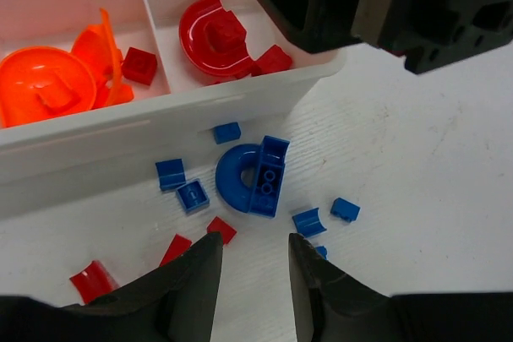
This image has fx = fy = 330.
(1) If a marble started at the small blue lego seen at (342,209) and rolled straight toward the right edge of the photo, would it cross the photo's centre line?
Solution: no
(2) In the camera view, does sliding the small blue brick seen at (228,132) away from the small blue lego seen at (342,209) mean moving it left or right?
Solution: left
